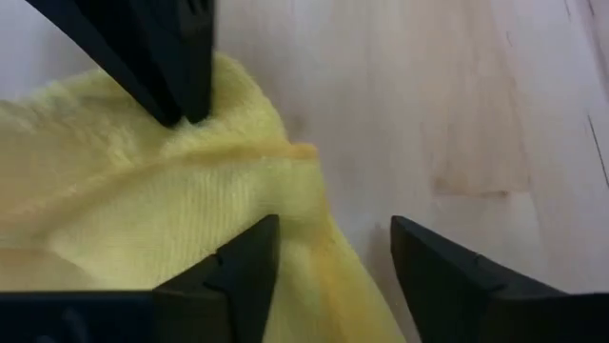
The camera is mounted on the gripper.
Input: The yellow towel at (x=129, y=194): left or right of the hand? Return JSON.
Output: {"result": "left"}
